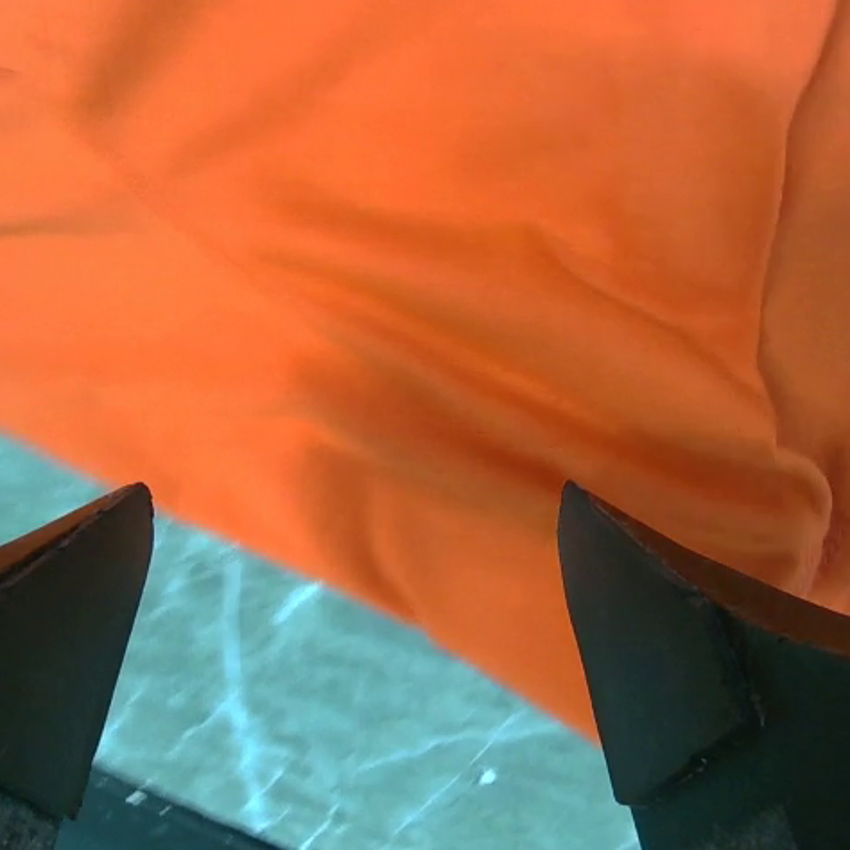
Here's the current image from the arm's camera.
How big is the gap between the gripper tips and the orange cloth at <352, 268>?
Answer:
2.5 inches
